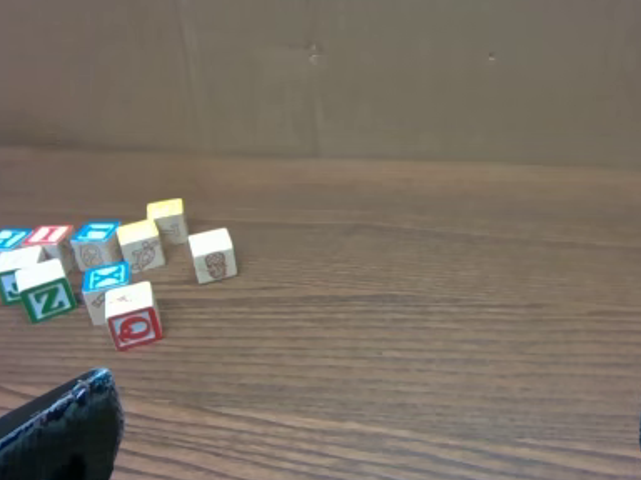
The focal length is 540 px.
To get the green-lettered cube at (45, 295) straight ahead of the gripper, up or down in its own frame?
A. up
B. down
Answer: B
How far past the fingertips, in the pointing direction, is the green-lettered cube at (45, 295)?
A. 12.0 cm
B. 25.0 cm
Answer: B
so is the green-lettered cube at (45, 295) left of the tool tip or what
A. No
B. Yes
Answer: B
